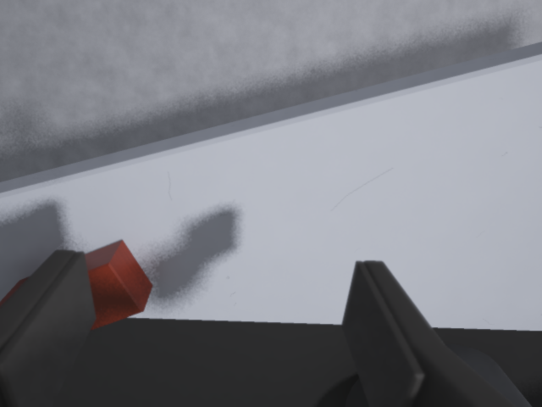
Guess how far the spot at column 217, row 236 is from the lens. In cm, please.
Answer: About 17.6 cm
The spot at column 191, row 116 closer than 200 cm to the lens? Reply YES or NO.
Answer: YES
What is the direct line distance between the spot at column 155, row 113 and the spot at column 217, row 236 (cm)?
Answer: About 79.2 cm
please estimate depth for the spot at column 225, row 378
In cm, please.
Answer: About 21.9 cm
What's the range from the camera to the spot at column 213, row 52 (cm)?
Answer: About 83.1 cm
Along the viewing direction, how far away is the spot at column 155, row 113 (cm)?
Answer: About 87.6 cm
